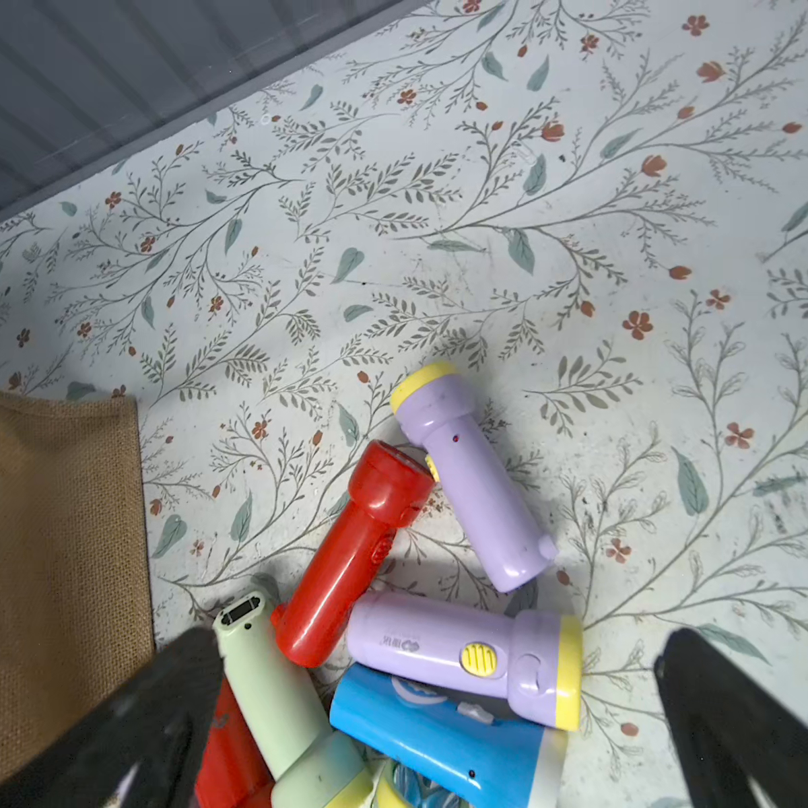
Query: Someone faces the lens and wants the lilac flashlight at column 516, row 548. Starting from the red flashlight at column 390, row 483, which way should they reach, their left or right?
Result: Left
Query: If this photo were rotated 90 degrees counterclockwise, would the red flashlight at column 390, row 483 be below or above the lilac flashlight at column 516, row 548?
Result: Below
